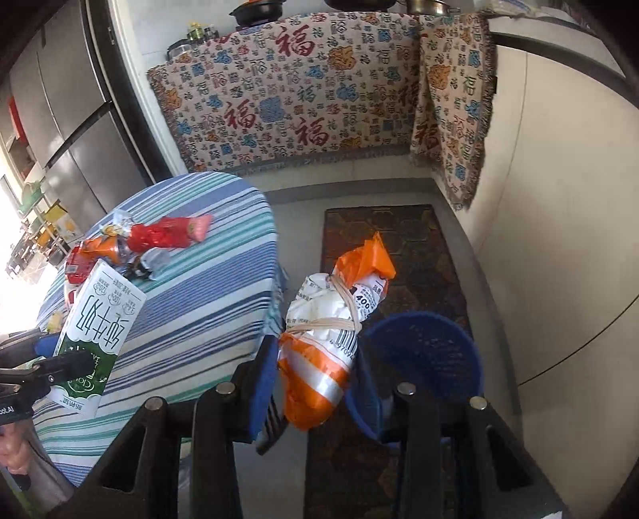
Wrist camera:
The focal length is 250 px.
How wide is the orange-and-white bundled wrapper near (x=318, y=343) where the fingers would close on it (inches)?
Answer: 1.4 inches, roughly.
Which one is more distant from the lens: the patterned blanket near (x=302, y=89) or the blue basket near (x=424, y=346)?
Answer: Probably the patterned blanket.
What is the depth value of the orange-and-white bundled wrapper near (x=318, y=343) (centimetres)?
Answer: 9.6 centimetres.
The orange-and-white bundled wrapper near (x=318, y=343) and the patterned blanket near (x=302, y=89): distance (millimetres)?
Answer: Estimated: 835 millimetres.
